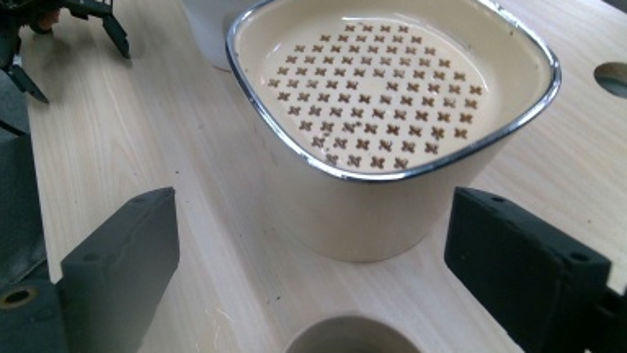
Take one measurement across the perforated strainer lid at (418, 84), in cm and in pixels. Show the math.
Real span ≈ 14.1 cm
Edge pixels: (242, 84), (557, 84)
Span in pixels = 557 - 242 = 315 px
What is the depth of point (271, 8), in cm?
20.8
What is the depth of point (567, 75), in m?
0.332
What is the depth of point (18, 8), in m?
0.331
